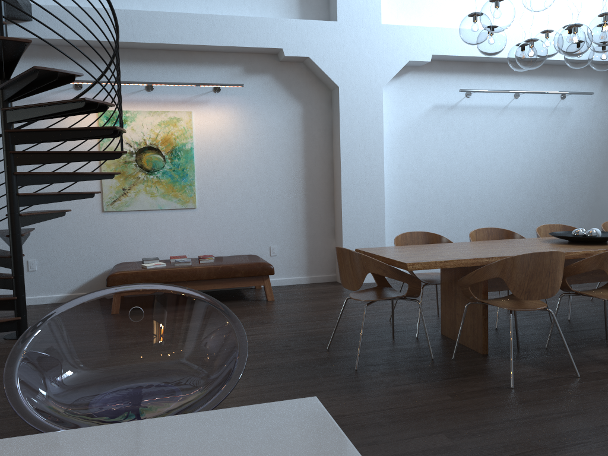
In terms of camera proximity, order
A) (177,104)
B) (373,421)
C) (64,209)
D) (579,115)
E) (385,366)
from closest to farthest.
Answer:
(373,421) < (385,366) < (64,209) < (177,104) < (579,115)

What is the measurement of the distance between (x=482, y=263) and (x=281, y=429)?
9.92 ft

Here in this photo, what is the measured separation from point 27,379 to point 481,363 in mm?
3214

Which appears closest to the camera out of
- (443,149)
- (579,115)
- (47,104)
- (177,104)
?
(47,104)

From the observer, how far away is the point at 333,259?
7128 mm

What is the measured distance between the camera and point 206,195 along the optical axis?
663 cm

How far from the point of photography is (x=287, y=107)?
683 cm

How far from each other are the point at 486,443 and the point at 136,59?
5650 millimetres

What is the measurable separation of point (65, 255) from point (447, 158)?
17.0ft

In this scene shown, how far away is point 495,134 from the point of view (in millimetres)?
7655

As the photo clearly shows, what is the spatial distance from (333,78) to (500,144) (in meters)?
2.78

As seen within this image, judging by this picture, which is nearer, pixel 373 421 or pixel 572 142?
pixel 373 421

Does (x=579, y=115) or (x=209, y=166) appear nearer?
(x=209, y=166)

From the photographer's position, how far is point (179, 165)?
6.51 metres

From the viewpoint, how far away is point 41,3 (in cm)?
601

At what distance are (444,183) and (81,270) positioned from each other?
4942 millimetres

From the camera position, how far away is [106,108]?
4558mm

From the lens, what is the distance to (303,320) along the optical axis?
16.6 ft

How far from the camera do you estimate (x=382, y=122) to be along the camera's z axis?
22.5 ft

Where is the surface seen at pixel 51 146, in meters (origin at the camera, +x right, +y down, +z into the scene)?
(-2.94, -0.94, 6.13)

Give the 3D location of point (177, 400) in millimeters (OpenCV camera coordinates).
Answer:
(-288, 394, 1203)

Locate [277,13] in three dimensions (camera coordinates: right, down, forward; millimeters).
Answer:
(-337, -2738, 6717)

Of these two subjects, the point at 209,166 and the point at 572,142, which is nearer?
the point at 209,166
